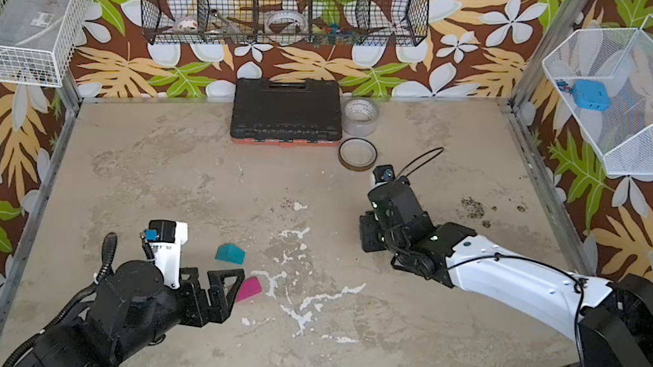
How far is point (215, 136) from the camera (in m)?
1.16
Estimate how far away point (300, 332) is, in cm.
85.8
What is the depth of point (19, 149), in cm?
102.0
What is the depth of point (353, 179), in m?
1.08
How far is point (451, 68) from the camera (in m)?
1.19
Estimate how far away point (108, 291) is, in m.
0.50
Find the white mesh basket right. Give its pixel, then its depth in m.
(646, 106), 0.828 m
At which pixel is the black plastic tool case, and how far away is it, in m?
(263, 111), 1.155 m
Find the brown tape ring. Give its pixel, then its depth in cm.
(355, 154), 110.6 cm
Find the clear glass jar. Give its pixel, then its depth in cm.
(359, 115), 118.7 cm
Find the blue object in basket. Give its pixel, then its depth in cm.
(589, 95), 87.7 cm
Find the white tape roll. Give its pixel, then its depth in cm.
(283, 22), 100.7 cm
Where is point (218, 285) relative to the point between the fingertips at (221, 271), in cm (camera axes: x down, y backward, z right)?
-0.8, 9.8, 0.6
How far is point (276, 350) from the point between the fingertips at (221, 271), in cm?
23.1
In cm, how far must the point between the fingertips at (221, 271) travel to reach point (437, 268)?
31.5
